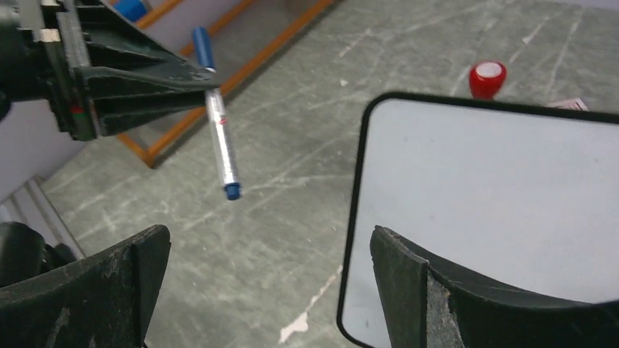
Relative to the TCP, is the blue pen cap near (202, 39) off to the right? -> no
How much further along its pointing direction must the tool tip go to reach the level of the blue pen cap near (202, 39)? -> 167 mm
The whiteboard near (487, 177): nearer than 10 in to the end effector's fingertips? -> yes
